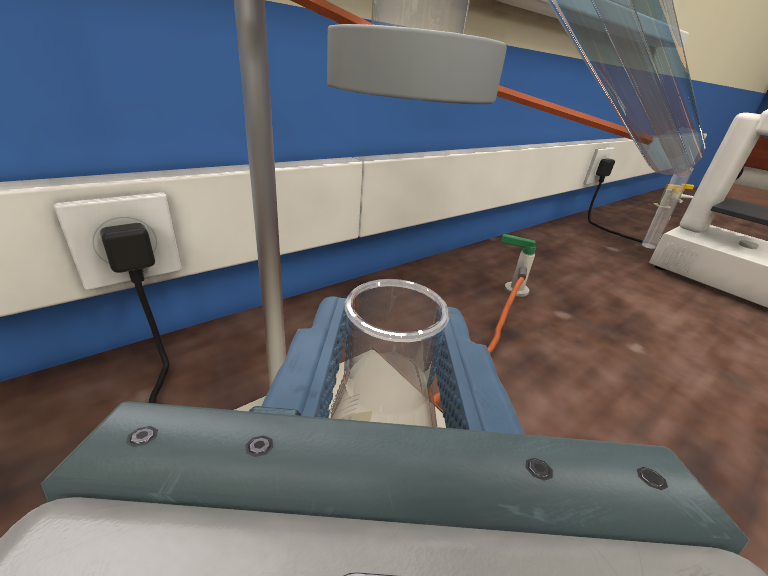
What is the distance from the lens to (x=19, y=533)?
1.94 inches

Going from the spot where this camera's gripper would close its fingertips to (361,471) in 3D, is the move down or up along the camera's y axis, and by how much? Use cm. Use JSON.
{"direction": "down", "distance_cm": 1.6}

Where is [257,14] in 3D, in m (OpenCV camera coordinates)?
(-0.049, -0.107, 0.146)

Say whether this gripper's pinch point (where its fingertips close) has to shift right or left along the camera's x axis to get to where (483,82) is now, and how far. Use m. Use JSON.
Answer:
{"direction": "right", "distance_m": 0.018}

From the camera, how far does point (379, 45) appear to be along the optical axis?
73 mm

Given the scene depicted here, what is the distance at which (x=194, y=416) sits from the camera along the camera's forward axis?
7.2cm

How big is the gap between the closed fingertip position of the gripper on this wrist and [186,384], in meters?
0.323

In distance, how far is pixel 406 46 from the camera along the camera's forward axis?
71 millimetres

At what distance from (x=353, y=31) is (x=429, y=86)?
0.019m

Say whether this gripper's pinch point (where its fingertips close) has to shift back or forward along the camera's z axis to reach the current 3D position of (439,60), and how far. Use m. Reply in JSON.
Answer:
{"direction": "back", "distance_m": 0.090}

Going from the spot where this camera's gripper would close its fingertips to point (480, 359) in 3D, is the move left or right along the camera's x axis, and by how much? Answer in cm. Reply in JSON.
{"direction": "right", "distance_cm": 2.9}

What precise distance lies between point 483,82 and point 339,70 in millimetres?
31

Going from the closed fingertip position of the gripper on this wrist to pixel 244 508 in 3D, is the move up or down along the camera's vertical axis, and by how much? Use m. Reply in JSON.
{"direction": "down", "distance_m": 0.019}

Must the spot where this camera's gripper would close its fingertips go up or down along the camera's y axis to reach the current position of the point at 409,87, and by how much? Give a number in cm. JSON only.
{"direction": "up", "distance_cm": 5.5}

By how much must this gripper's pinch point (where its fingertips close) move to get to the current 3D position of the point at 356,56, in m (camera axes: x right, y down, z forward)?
(-0.008, -0.062, -0.087)

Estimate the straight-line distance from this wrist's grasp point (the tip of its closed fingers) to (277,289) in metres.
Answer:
0.080

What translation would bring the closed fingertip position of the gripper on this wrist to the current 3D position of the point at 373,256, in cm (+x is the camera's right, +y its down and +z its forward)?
(-2.0, -6.8, 46.2)

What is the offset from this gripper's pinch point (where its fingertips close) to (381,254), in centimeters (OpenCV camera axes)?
(-0.7, -7.2, 47.1)

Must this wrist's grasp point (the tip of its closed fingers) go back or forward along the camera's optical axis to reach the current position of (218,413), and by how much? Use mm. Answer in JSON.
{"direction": "back", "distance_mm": 90}
